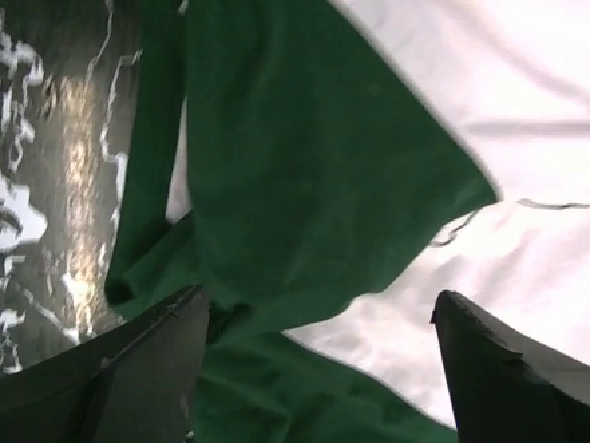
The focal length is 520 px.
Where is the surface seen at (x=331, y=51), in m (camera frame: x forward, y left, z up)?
(0.262, -0.018, 0.085)

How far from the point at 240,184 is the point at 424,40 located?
0.126 metres

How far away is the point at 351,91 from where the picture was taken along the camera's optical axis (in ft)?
0.899

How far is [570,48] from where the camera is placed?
294 mm

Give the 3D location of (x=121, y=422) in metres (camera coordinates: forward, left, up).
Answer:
(0.089, 0.029, -0.034)

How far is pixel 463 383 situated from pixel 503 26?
0.234m

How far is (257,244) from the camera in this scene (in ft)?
0.895

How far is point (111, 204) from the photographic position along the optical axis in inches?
11.27

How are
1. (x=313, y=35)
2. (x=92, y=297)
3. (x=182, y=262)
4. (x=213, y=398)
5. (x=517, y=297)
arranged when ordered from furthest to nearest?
(x=517, y=297) → (x=213, y=398) → (x=92, y=297) → (x=182, y=262) → (x=313, y=35)

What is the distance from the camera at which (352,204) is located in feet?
0.948

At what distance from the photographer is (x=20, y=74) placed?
0.845 ft

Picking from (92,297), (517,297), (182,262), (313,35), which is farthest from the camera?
(517,297)

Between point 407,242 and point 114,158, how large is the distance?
164 millimetres

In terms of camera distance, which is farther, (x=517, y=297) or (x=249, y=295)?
(x=517, y=297)

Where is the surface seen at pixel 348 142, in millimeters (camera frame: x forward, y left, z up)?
(285, -29, 43)

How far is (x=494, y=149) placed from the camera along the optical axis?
0.999 feet

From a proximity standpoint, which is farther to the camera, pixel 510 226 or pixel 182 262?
pixel 510 226

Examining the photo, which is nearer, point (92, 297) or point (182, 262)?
point (182, 262)

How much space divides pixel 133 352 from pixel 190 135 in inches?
7.13

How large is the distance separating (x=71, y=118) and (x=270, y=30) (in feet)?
0.358

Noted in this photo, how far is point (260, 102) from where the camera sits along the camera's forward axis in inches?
10.37

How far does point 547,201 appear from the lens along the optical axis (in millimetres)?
332

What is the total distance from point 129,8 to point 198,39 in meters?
0.040
